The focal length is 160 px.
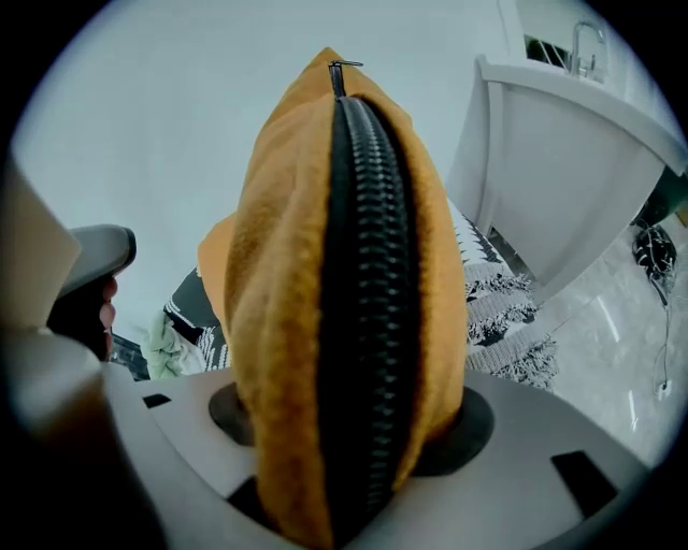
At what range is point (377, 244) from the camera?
73 millimetres

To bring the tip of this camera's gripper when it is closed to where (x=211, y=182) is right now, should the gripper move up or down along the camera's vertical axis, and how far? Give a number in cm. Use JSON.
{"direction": "up", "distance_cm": 33.0}

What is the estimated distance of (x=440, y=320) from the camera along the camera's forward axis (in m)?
0.069

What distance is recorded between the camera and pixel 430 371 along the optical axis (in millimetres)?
65

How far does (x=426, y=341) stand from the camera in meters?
0.067

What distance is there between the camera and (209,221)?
1.484 feet

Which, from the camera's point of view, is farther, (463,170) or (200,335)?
(200,335)

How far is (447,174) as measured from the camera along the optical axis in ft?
1.483

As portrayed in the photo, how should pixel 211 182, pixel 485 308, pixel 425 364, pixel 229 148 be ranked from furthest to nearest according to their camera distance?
pixel 211 182 > pixel 229 148 > pixel 485 308 > pixel 425 364

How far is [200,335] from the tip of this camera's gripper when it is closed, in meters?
1.280

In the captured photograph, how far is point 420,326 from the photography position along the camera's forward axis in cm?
6.8

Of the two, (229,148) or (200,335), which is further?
(200,335)

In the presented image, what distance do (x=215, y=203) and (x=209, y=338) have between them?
81.7cm

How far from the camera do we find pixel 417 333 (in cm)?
6.8

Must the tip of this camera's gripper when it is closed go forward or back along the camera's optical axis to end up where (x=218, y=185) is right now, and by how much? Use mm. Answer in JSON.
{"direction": "forward", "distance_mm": 263}

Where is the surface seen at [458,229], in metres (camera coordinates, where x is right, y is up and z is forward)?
(0.192, 0.081, 0.241)

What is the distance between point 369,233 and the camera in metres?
0.073

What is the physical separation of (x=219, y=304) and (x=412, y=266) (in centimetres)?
49.1

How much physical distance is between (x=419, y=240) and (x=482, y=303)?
18.3 centimetres

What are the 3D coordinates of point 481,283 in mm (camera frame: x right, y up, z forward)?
(186, -9, 187)

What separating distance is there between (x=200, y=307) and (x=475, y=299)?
43.36 inches

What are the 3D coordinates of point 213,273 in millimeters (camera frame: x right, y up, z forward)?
(-360, 8, 369)

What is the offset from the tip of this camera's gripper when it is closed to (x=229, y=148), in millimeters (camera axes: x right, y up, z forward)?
(-297, 385, 196)

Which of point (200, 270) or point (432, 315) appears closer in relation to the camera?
point (432, 315)

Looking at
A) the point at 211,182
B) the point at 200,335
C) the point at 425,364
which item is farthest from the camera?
the point at 200,335

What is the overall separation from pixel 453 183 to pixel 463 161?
0.284 ft
